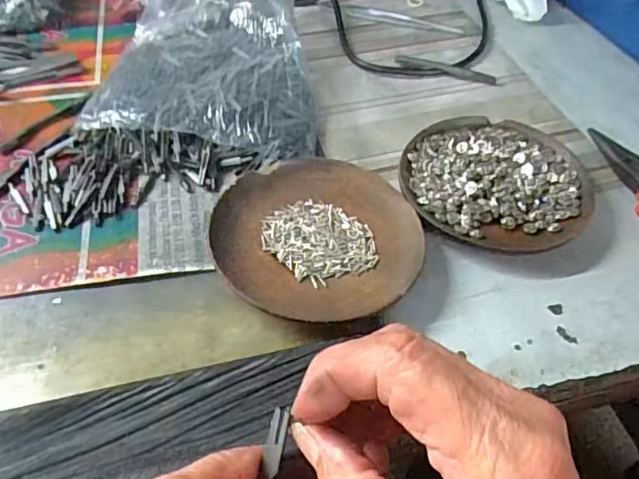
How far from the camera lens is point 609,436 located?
71.8cm

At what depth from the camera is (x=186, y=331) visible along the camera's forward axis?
0.913 feet

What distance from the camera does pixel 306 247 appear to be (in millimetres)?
301

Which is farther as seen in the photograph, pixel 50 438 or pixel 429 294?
pixel 429 294

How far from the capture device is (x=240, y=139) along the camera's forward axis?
0.353 meters

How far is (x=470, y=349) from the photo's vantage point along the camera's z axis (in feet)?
0.911

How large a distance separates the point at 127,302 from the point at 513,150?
249 millimetres

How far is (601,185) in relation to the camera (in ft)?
1.164

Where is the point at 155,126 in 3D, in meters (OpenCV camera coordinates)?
(-0.106, -0.073, 0.355)

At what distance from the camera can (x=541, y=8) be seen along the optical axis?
0.486 m

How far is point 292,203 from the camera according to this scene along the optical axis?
32.5 centimetres

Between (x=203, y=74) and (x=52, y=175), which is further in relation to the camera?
(x=203, y=74)

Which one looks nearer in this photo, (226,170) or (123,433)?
(123,433)

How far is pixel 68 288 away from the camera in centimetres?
29.0

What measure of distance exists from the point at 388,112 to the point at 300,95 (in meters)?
0.068

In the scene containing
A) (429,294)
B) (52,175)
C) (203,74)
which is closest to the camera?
(429,294)

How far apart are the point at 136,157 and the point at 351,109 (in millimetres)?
156

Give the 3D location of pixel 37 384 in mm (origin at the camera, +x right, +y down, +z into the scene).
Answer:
(-131, 67, 255)

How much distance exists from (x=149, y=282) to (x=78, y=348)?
4.9cm

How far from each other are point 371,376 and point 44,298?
0.210 m

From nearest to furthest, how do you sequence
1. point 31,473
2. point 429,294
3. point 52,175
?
1. point 31,473
2. point 429,294
3. point 52,175

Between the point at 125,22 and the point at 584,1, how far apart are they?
0.407m

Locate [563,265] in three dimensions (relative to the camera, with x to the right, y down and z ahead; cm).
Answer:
(13.9, 1.5, 31.3)
